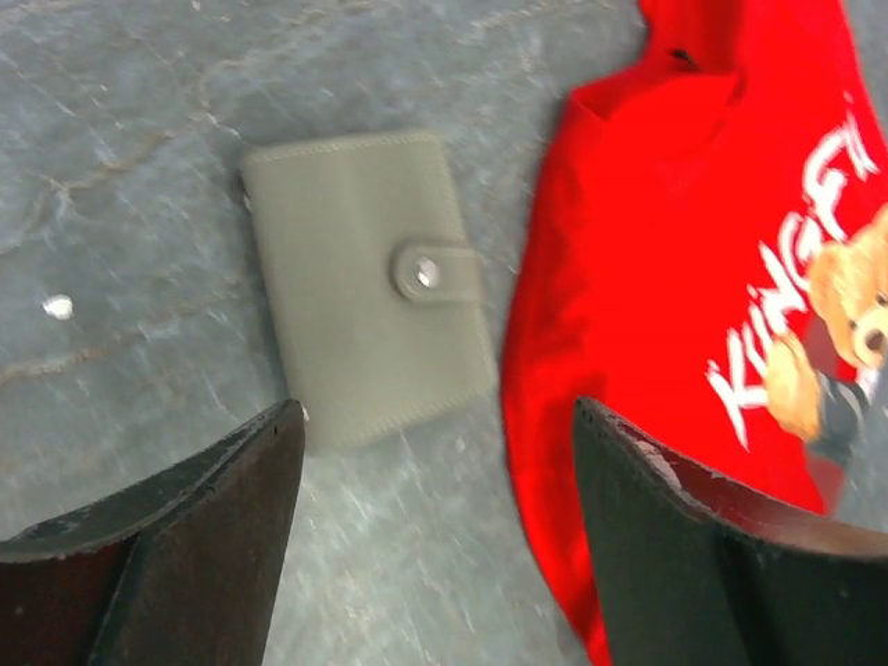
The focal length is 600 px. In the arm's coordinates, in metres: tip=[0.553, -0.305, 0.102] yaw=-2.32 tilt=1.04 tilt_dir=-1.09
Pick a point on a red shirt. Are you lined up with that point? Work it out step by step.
Red shirt: pixel (720, 165)
Spot straight below the gripper: (339, 401)
Gap right in the image ~ 0.222 m
Gap up in the image ~ 0.123 m
Image right, in the arm's axes = (cos(yaw), sin(yaw)) = (cos(-2.32), sin(-2.32)) = (-0.681, -0.732)
Image up, in the arm's axes = (-sin(yaw), cos(yaw)) = (0.732, -0.681)
Move = gap right * image right + gap up * image up = 0.222 * (-0.681, -0.732) + 0.123 * (0.732, -0.681) = (-0.061, -0.246) m
Goal = tip + move = (0.553, -0.305) + (-0.061, -0.246) = (0.492, -0.551) m
Length of the move = sqrt((-0.061)**2 + (-0.246)**2) = 0.253 m
Lined up (within 0.02 m)? 0.253 >= 0.02, so no
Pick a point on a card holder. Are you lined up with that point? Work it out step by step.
Card holder: pixel (369, 257)
Spot straight below the gripper: (339, 401)
Gap right in the image ~ 0.009 m
Gap up in the image ~ 0.051 m
Image right, in the arm's axes = (cos(yaw), sin(yaw)) = (cos(-2.32), sin(-2.32)) = (-0.681, -0.732)
Image up, in the arm's axes = (-sin(yaw), cos(yaw)) = (0.732, -0.681)
Move = gap right * image right + gap up * image up = 0.009 * (-0.681, -0.732) + 0.051 * (0.732, -0.681) = (0.031, -0.041) m
Goal = tip + move = (0.553, -0.305) + (0.031, -0.041) = (0.584, -0.346) m
Length of the move = sqrt(0.031**2 + (-0.041)**2) = 0.051 m
Lined up (within 0.02 m)? 0.051 >= 0.02, so no
